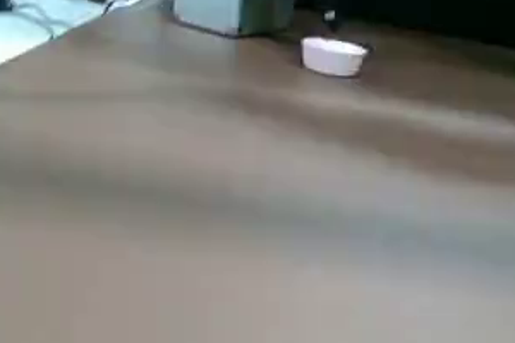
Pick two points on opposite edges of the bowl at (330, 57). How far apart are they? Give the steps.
Actual size ~ 11.0 cm
Edge pixels: (302, 52), (363, 62)
Size in the image = sqrt((363 - 302)**2 + (62 - 52)**2) = 62 px
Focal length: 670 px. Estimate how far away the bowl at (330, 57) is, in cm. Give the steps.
Depth = focal length * actual size / size in the image = 670 * 11.0 / 62 = 118.9 cm
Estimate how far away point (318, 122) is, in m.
0.903
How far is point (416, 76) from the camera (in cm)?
130.4
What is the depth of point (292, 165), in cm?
74.2
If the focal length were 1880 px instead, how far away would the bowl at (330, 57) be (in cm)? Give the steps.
Depth = focal length * actual size / size in the image = 1880 * 11.0 / 62 = 333.5 cm
